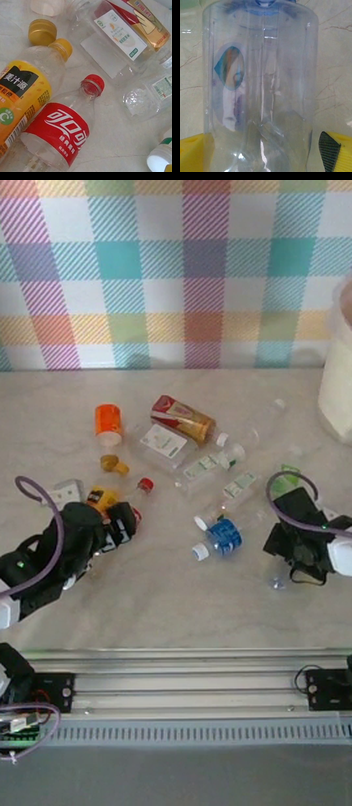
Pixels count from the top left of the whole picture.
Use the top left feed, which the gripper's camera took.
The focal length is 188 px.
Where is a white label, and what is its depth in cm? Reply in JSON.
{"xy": [117, 36], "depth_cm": 29.3}
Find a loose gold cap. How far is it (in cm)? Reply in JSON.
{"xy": [42, 31], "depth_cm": 25.0}
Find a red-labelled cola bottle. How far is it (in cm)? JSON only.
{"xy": [60, 133], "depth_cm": 17.9}
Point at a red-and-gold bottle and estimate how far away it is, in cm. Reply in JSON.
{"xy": [141, 13], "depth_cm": 32.4}
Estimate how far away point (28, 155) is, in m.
0.170
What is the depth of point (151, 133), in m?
0.313
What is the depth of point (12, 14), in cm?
29.1
